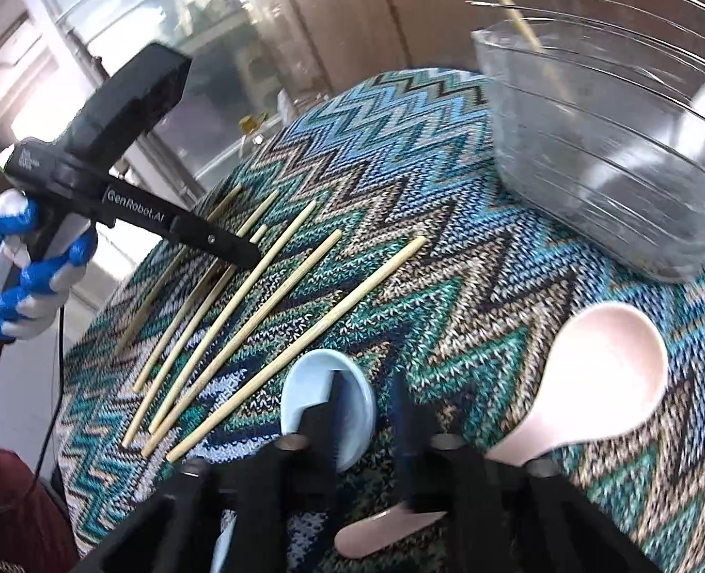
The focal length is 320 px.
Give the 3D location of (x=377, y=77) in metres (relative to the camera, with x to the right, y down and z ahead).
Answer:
(0.027, -0.255, 0.327)

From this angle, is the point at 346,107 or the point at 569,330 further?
the point at 346,107

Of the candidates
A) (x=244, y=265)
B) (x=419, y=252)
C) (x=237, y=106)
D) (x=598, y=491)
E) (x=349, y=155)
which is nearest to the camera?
(x=598, y=491)

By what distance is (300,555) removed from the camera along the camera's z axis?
9.9 centimetres

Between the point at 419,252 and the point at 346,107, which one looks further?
the point at 346,107

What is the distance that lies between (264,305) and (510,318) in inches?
5.14

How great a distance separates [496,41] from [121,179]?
0.18 m

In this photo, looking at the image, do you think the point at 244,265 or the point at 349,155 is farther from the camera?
the point at 349,155

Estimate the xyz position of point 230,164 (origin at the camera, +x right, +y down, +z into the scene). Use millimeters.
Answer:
(-425, -424, 986)

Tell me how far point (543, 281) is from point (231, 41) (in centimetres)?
112.4

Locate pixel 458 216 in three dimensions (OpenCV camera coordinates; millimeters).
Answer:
(60, -40, 171)

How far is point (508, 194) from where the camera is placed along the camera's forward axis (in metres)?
0.17

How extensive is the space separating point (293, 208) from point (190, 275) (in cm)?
9.8

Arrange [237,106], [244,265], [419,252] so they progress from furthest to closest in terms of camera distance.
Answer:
1. [237,106]
2. [244,265]
3. [419,252]

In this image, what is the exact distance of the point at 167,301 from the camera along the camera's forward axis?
22.8cm

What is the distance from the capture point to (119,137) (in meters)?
0.13

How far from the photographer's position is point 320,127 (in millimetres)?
282

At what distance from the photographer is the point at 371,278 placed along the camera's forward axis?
6.39 inches

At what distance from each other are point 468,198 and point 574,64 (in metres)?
0.11

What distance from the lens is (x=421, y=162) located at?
209 mm

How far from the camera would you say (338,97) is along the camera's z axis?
0.31 meters

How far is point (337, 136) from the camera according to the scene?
0.888ft

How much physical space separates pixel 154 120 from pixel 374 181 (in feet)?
0.55
